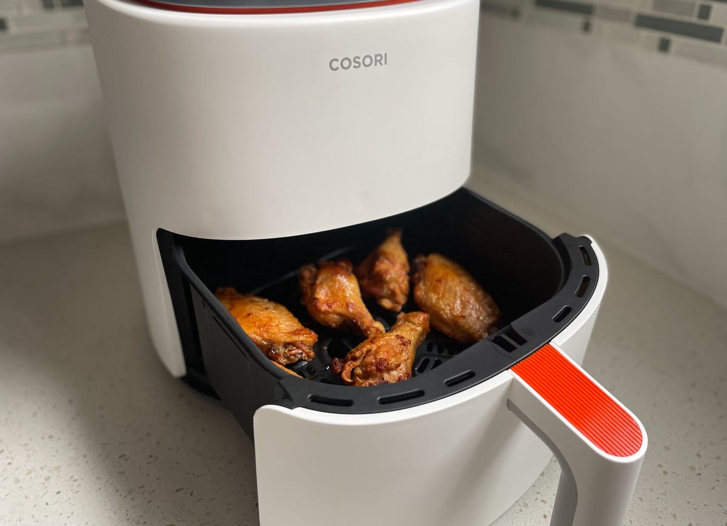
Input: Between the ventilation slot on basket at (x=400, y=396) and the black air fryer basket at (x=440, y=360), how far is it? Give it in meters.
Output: 0.144 metres
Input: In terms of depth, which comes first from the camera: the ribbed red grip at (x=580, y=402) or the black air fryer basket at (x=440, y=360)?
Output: the ribbed red grip
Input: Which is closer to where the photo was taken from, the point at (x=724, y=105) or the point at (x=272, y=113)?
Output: the point at (x=272, y=113)
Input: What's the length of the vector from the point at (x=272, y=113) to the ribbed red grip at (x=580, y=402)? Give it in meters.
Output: 0.241 metres
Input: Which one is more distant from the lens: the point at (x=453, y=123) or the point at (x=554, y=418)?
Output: the point at (x=453, y=123)
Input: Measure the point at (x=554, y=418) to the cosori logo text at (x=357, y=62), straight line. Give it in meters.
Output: 0.236 metres
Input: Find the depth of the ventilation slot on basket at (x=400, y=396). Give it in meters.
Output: 0.485 metres
